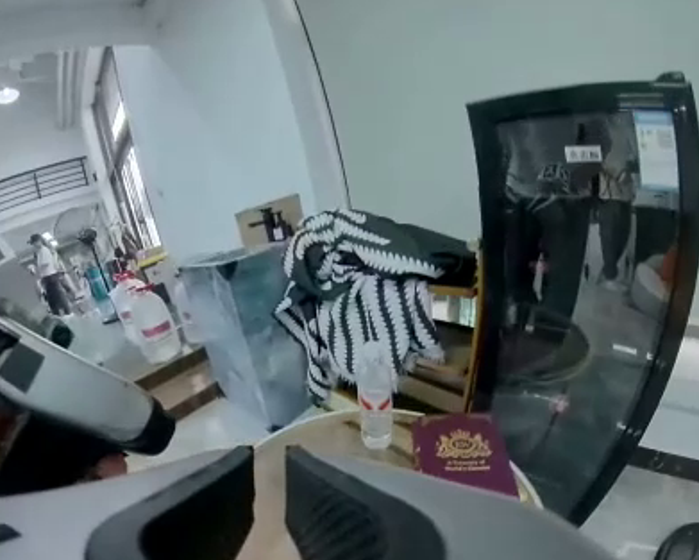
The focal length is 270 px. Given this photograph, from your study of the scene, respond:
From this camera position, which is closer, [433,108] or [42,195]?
[433,108]

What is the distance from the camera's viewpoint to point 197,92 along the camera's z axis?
1474 mm

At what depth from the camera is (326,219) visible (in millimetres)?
880

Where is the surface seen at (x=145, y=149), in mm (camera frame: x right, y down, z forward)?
(-2056, -1509, 2271)

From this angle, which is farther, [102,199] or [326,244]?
[102,199]

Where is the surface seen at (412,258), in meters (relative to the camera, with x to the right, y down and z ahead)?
(0.155, -0.054, 0.700)

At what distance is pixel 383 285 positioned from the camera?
797mm

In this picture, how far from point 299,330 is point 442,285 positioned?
0.655 metres

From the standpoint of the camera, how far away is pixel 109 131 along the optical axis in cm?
358.0

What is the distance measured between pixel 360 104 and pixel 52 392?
143.5cm

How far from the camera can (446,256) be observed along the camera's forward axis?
0.705 m

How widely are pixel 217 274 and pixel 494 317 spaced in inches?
34.41

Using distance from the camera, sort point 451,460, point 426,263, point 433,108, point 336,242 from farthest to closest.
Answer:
point 433,108 > point 336,242 > point 426,263 > point 451,460

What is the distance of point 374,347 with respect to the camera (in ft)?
1.568

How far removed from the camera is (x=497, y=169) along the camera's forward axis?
0.478 metres

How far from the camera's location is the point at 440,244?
0.809 metres

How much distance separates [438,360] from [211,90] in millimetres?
1879

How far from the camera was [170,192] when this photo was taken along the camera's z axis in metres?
2.184

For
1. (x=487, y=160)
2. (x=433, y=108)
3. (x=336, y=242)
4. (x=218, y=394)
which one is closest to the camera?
(x=487, y=160)

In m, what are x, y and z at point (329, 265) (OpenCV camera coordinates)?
(-0.061, -0.046, 0.879)

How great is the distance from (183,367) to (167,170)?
1851 mm

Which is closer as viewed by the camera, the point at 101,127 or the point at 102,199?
the point at 101,127

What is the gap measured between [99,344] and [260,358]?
2144 mm
